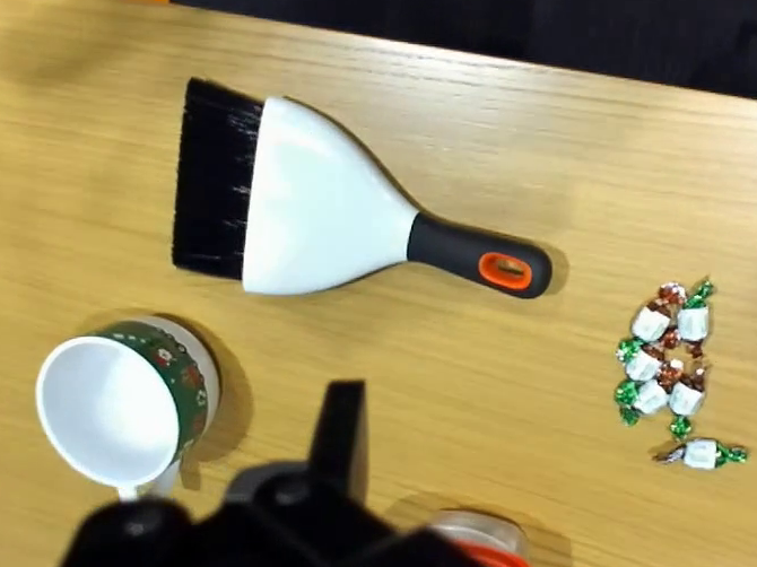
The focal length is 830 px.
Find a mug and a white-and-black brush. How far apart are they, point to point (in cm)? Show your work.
Mug: at (127, 386), depth ≈ 68.5 cm
White-and-black brush: at (297, 219), depth ≈ 61.5 cm
Offset in the image plane ≈ 20.0 cm
Depth offset = 68.5 − 61.5 = 7.0 cm
Distance = √(offset in the image plane² + depth offset²) = √(20.0² + 7.0²) = 21.2 cm
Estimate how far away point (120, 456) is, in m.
0.668
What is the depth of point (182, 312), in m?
0.674
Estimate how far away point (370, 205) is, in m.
0.596
